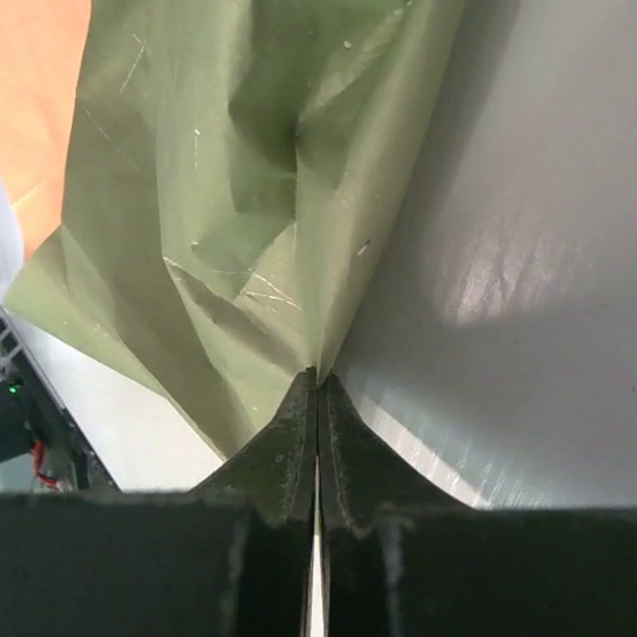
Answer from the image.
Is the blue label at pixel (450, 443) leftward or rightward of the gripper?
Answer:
no blue label in view
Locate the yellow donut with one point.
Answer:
not in view
